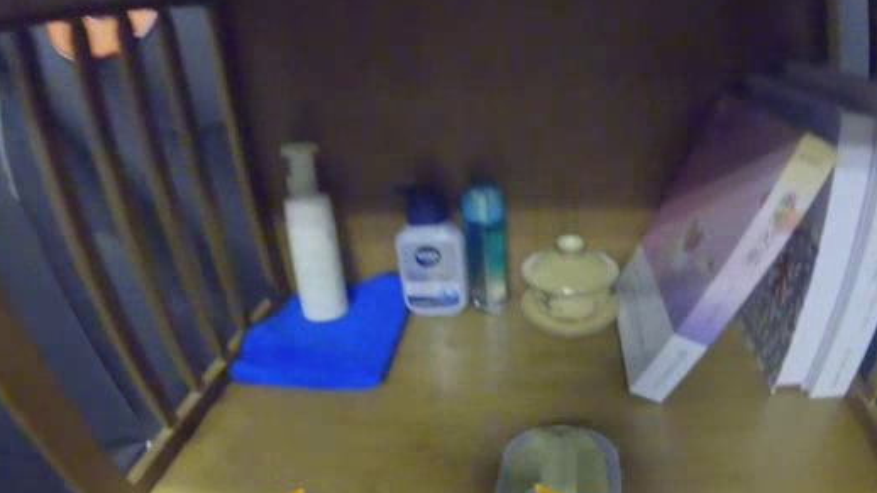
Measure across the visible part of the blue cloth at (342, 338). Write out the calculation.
True size ≈ 16.0 cm
Edge pixels: (232, 366), (403, 324)
Size in the image = √((403 - 232)² + (366 - 324)²) = 176 px
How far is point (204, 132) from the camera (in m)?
0.437
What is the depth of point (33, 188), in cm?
85.2
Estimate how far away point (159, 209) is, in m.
0.365
